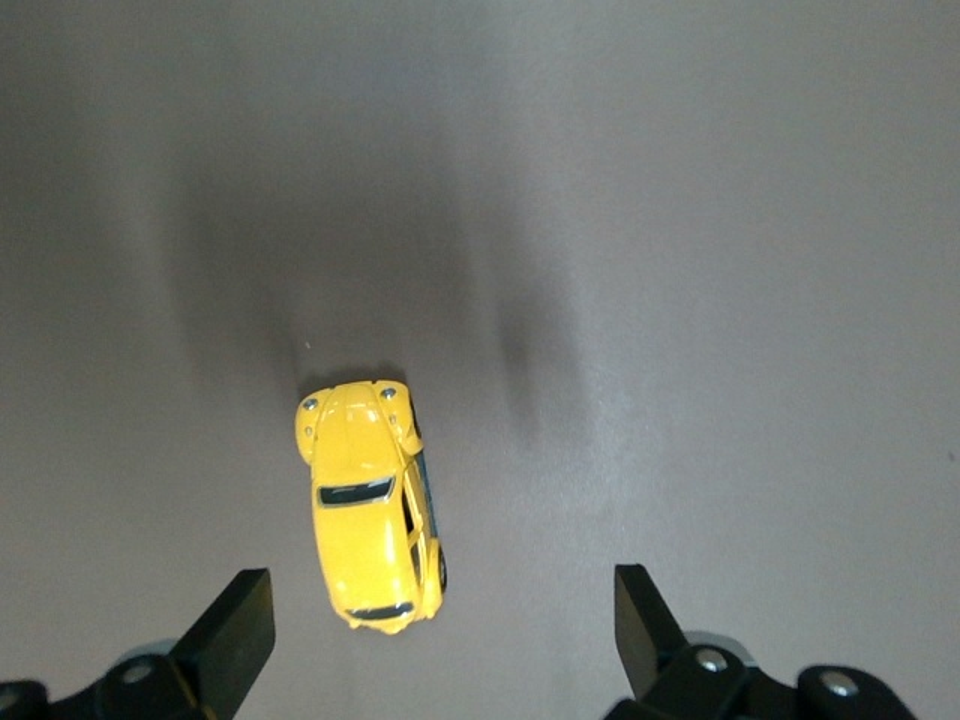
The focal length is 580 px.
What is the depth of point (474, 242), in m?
0.23
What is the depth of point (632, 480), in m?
0.24
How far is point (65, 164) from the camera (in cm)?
22.1
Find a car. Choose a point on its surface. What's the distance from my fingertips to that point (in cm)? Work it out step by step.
Where the fingertips would meet: pixel (445, 573), depth ≈ 16.4 cm
Car: pixel (369, 504), depth ≈ 20.2 cm
Forward = object depth - fingertip depth = 20.2 - 16.4 = 3.8 cm
Right of the fingertips ≈ -2.9 cm
Down from the fingertips ≈ -1.0 cm
Straight-line distance = √(forward² + right² + down²) = √(3.8² + (-2.9)² + (-1.0)²) = 4.9 cm
